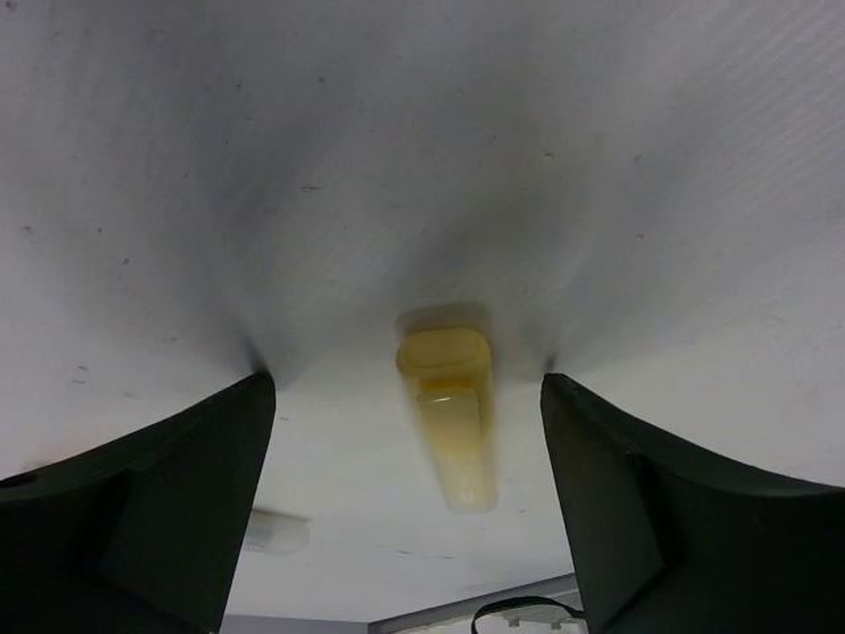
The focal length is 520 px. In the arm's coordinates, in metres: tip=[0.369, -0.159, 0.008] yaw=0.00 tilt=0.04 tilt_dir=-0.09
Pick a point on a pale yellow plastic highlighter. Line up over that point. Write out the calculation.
Pale yellow plastic highlighter: pixel (444, 366)
Spot straight below the gripper: (405, 376)
Gap right in the image ≈ 0.010 m
Gap up in the image ≈ 0.023 m
Image right, in the arm's axes = (cos(yaw), sin(yaw)) = (cos(0.00), sin(0.00)) = (1.000, 0.000)
Image up, in the arm's axes = (-sin(yaw), cos(yaw)) = (0.000, 1.000)
Move = gap right * image right + gap up * image up = 0.010 * (1.000, 0.000) + 0.023 * (0.000, 1.000) = (0.010, 0.023) m
Target = tip + move = (0.369, -0.159) + (0.010, 0.023) = (0.379, -0.136) m
Distance to move = sqrt(0.010^2 + 0.023^2) = 0.025 m
Already lined up (within 0.02 m)? 0.025 >= 0.02, so no
